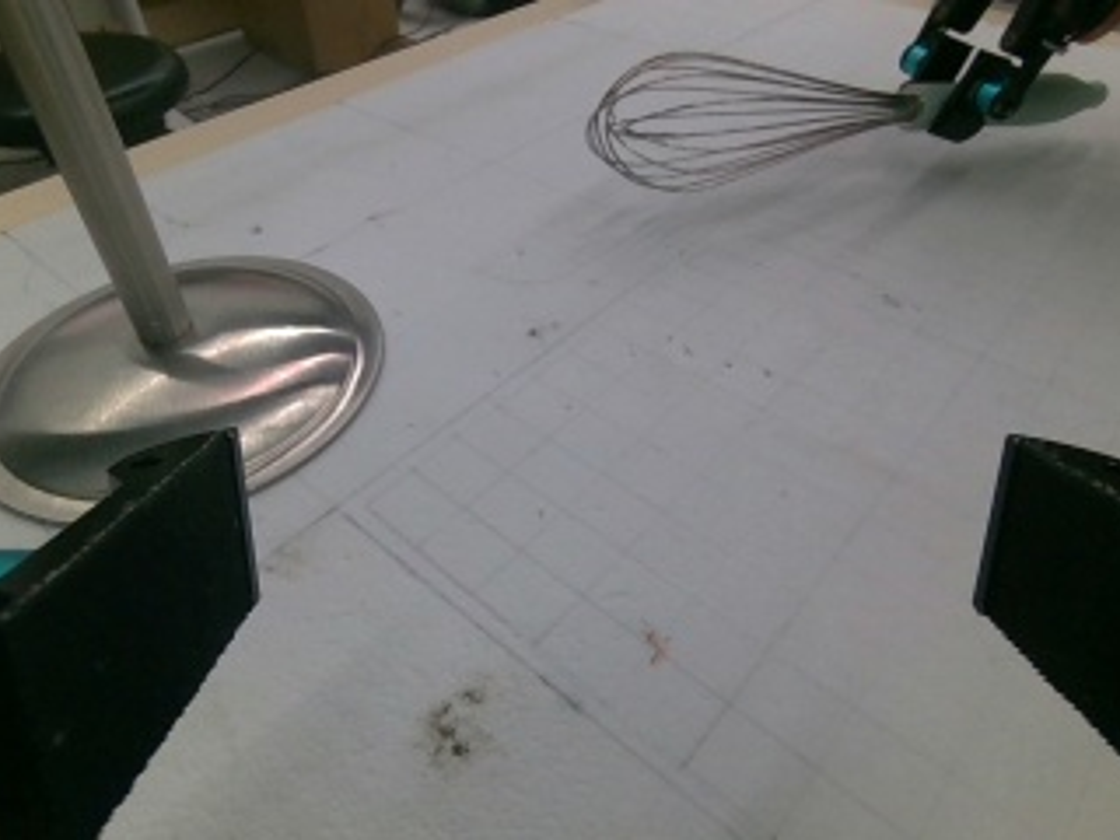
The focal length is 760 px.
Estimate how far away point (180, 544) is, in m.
0.08
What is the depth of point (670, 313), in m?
0.31
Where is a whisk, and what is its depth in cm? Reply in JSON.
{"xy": [701, 117], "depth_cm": 44.1}
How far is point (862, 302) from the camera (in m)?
0.31
